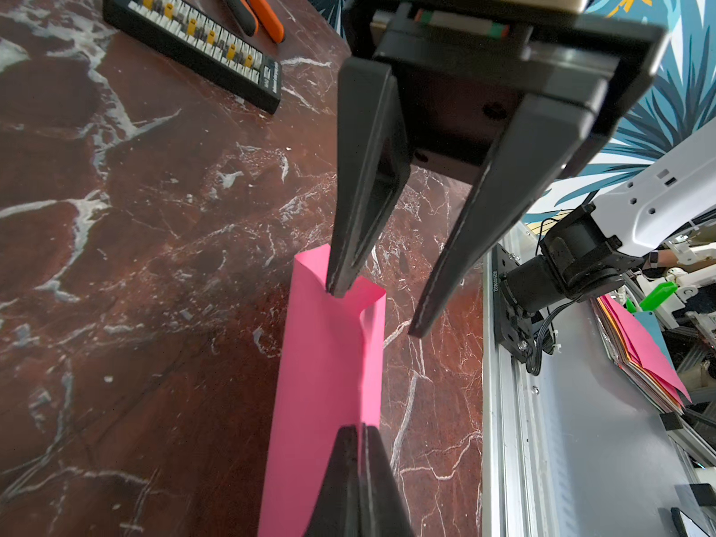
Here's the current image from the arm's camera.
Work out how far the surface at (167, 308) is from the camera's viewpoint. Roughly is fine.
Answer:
17 cm
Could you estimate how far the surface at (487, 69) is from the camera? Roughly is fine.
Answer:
9 cm
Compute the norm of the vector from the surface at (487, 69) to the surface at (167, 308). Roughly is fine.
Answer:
18 cm
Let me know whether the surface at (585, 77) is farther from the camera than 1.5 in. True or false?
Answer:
true
